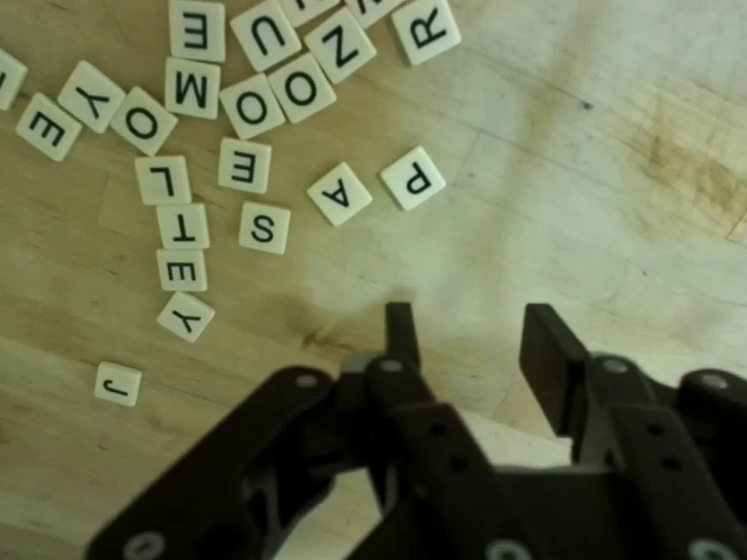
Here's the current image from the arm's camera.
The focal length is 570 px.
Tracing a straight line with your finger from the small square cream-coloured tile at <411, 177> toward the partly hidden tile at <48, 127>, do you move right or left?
Left
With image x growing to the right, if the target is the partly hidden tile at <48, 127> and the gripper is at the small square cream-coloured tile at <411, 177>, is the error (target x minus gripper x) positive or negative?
Negative
